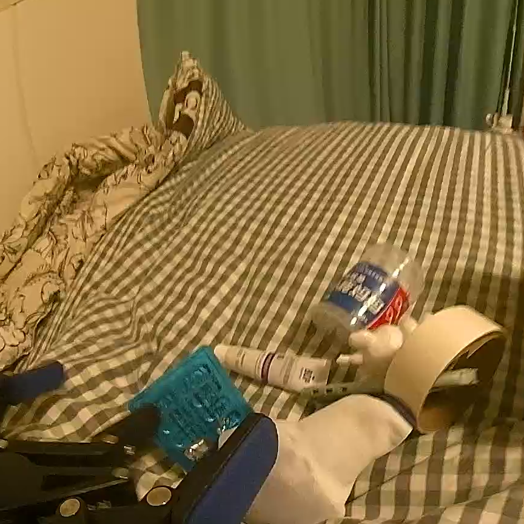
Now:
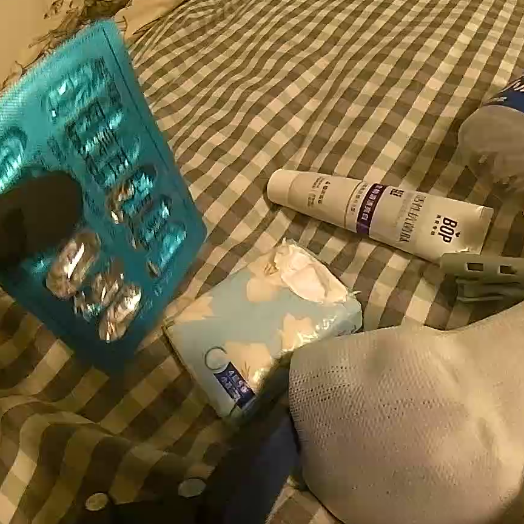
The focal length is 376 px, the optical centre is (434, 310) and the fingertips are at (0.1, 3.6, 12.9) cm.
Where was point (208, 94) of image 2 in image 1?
[172, 287]
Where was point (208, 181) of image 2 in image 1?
[179, 350]
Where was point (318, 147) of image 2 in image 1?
[241, 329]
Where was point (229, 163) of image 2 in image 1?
[190, 339]
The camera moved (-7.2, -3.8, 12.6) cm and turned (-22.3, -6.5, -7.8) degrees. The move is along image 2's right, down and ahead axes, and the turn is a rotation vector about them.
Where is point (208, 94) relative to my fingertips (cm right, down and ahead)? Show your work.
Same point in image 1: (172, 287)
Lens distortion: too large to triangulate
Depth ≈ 19.8 cm
Right of the camera ≈ -16.1 cm
Down from the camera ≈ -15.4 cm
Offset = (right, down, depth) − fingertips = (-16.1, -15.4, 19.8) − (0.1, 3.6, 12.9) = (-16.2, -19.0, 6.9) cm
If I closed now, would that point be between the fingertips? no
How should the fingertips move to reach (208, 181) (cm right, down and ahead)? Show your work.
Same point in image 1: (179, 350)
Lens distortion: too large to triangulate
Depth ≈ 16.8 cm
Right of the camera ≈ -12.3 cm
Down from the camera ≈ -7.0 cm
Offset = (right, down, depth) − fingertips = (-12.3, -7.0, 16.8) − (0.1, 3.6, 12.9) = (-12.4, -10.6, 3.9) cm
If I closed now, would that point be between the fingertips? no
